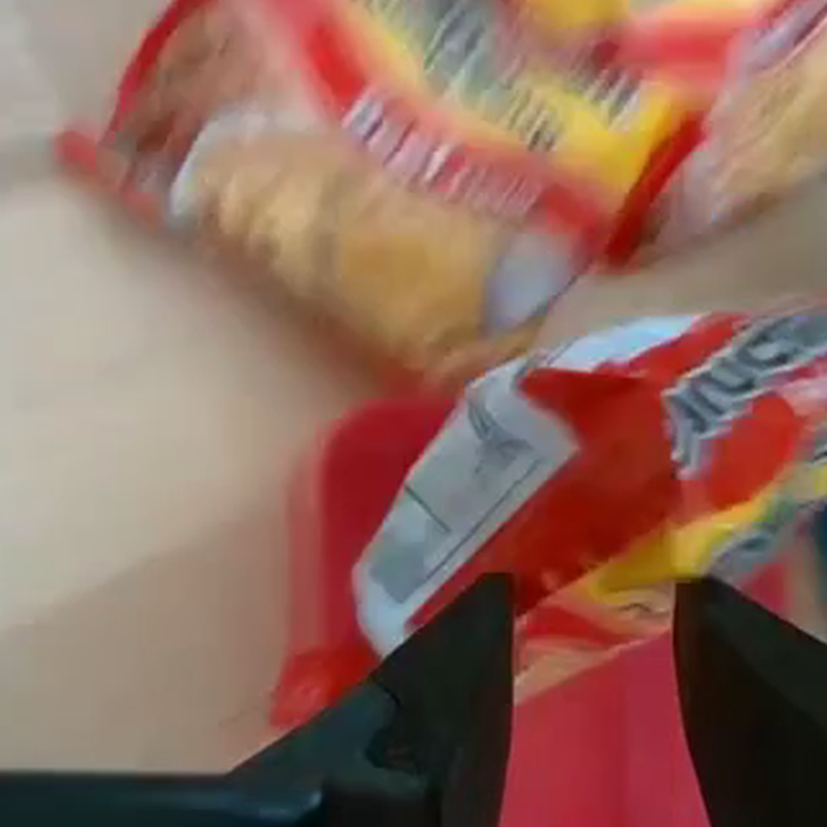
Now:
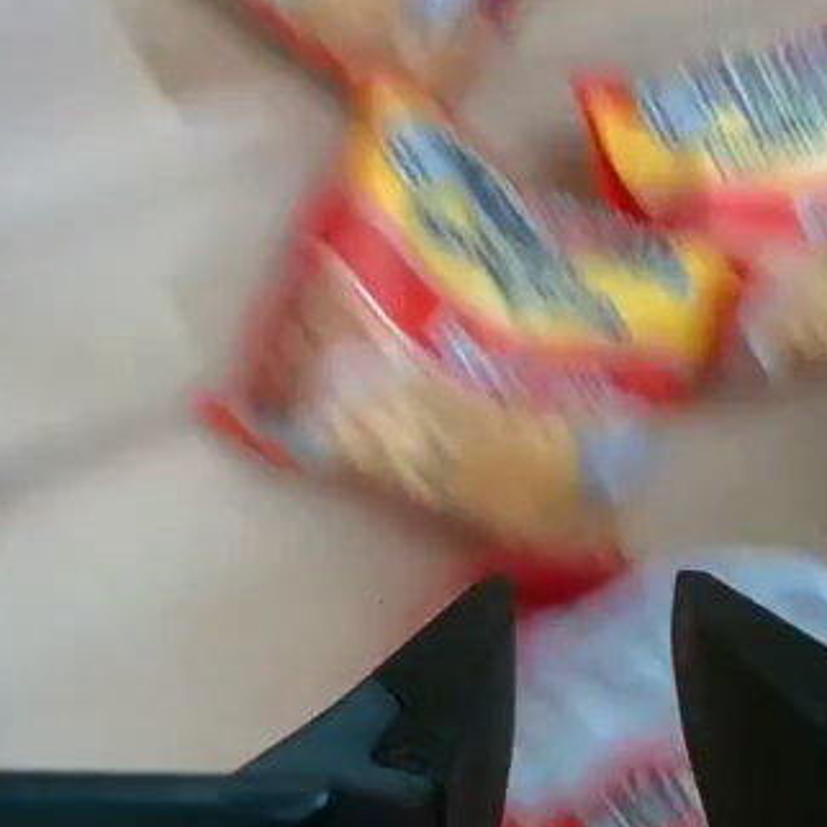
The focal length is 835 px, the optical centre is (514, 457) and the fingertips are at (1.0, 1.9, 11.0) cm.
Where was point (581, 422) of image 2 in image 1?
[495, 231]
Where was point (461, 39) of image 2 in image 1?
out of view
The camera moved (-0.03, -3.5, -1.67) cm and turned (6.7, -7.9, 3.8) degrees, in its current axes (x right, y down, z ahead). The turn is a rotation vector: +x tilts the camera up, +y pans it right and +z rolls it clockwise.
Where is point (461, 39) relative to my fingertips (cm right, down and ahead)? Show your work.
Match in image 1: out of view, so can't triangulate
Depth ≈ 26.3 cm
Right of the camera = (x - centre x) · depth / focal length = (461 - 514) · 26.3 / 835 = -1.7 cm
Down from the camera = (y - centre y) · depth / focal length = (39 - 457) · 26.3 / 835 = -13.2 cm
From the fingertips = (right, down, depth) - fingertips = (-1.7, -13.2, 26.3) - (1.0, 1.9, 11.0) = (-2.7, -15.1, 15.3) cm
Between the fingers? no
